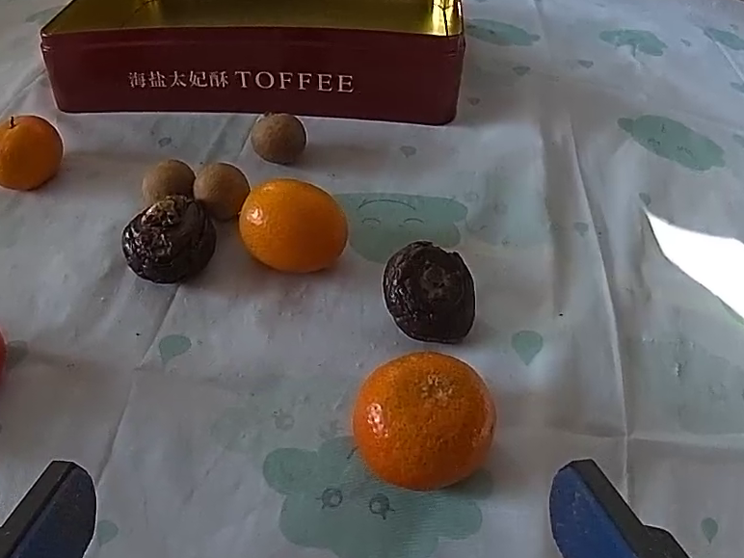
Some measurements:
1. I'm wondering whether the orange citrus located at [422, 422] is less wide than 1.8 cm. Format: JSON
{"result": false}
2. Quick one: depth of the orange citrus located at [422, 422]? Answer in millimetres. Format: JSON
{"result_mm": 156}
